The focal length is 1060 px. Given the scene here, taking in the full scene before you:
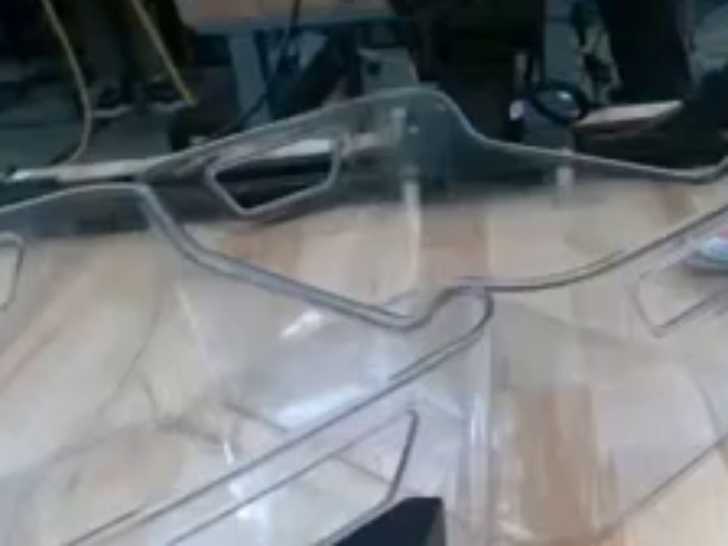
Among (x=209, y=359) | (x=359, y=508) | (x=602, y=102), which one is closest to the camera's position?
(x=359, y=508)

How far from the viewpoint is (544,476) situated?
0.37 meters

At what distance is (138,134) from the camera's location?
14.032 feet

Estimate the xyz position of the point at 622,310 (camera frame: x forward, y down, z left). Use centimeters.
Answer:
(33.2, 1.2, -8.3)

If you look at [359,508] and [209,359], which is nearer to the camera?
[359,508]

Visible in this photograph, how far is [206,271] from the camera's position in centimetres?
66.8

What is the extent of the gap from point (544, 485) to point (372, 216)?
1.219 ft

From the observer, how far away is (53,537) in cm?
42.2

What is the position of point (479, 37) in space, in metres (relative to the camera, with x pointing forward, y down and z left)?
(0.692, -0.151, -0.077)

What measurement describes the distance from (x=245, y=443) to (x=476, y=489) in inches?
4.70

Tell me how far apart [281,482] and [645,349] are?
0.16m

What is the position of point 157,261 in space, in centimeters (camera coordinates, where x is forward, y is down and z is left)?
(70.2, -0.5, 12.5)

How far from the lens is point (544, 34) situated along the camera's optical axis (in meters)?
0.76

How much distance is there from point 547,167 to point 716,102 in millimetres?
125

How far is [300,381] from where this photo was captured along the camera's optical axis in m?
0.51

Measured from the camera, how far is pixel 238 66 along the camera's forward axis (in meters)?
2.08

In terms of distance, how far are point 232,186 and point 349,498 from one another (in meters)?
0.42

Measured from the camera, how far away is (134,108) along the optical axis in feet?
15.10

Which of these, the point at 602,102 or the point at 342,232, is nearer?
the point at 342,232

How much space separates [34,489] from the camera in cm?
45.8

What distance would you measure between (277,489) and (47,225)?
424 millimetres

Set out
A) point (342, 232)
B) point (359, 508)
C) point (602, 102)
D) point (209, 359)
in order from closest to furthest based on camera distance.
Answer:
point (359, 508) → point (209, 359) → point (342, 232) → point (602, 102)
